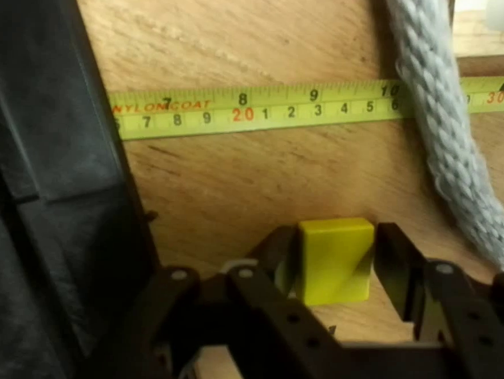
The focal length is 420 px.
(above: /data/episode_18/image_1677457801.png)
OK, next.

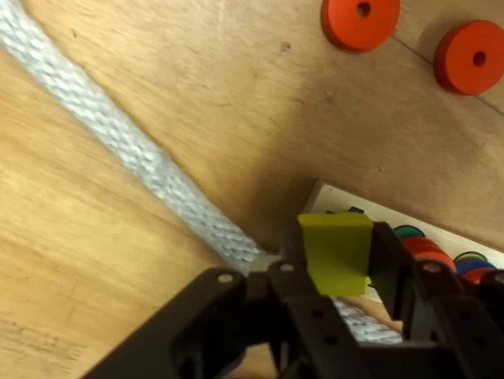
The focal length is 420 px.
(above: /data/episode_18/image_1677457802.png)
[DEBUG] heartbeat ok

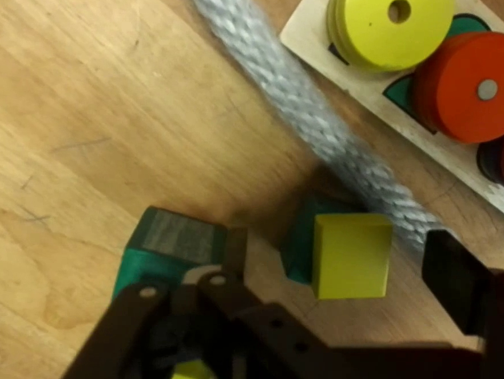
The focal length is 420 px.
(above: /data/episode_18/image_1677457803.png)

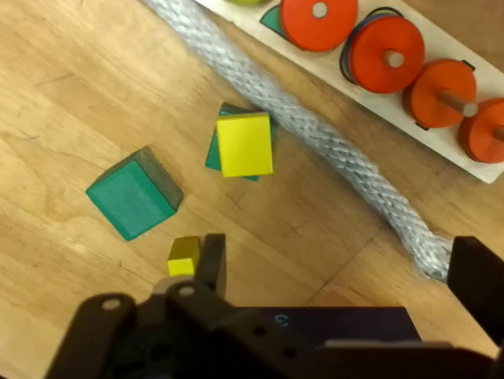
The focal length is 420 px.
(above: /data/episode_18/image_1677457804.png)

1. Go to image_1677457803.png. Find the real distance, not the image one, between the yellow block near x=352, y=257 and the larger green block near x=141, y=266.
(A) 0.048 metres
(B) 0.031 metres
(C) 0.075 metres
C
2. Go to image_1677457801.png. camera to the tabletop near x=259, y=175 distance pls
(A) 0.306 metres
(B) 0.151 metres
B
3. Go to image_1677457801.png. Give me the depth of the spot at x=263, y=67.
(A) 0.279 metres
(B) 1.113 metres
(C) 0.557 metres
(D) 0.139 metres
D
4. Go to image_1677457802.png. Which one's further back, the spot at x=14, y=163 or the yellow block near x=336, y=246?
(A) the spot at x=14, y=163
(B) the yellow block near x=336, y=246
A
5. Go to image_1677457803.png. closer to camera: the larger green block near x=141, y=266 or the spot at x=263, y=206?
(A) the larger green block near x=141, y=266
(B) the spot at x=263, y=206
A
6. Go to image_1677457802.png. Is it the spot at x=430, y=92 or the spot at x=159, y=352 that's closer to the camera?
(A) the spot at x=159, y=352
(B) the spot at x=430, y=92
A
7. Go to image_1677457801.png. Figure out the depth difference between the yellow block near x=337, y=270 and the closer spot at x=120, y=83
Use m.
0.023 metres
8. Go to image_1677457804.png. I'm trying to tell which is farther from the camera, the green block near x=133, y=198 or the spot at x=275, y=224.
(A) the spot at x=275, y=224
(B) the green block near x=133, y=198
A
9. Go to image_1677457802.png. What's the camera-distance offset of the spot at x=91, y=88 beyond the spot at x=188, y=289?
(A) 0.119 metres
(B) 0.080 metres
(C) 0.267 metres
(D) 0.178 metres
B
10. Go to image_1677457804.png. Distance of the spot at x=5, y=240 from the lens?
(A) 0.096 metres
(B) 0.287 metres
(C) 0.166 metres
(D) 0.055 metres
B
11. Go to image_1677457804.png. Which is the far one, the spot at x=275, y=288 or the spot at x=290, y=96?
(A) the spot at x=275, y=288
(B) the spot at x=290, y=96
A
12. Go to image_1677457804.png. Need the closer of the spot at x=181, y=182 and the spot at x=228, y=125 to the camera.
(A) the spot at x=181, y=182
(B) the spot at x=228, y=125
B
